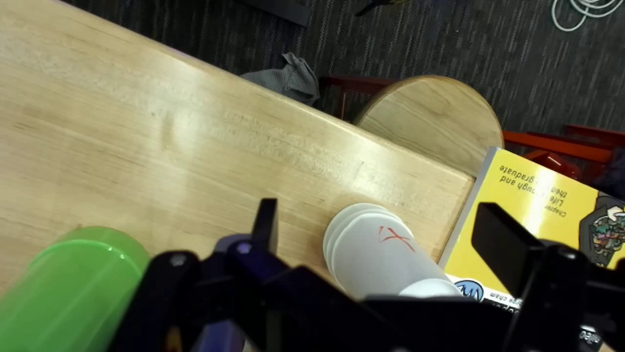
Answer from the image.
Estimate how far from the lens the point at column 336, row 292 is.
Looks like 9cm.

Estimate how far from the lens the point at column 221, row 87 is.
Looks like 28cm.

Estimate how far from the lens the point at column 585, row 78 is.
Looks like 144cm.

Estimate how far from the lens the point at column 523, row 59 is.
Looks like 137cm.

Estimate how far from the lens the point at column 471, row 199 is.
Looks like 34cm.

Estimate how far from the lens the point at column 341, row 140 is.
Looks like 31cm.

